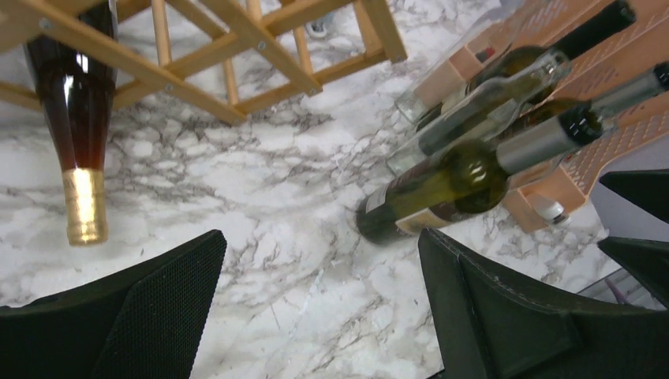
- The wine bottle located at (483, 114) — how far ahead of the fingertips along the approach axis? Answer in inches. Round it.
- approx. 11 inches
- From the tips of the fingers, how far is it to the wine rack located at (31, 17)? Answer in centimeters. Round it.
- approx. 25 centimeters
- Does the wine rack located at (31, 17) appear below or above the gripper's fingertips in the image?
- above
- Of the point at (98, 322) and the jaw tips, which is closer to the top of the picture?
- the jaw tips
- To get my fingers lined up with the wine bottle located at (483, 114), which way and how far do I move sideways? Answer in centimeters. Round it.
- 20 centimeters to the right
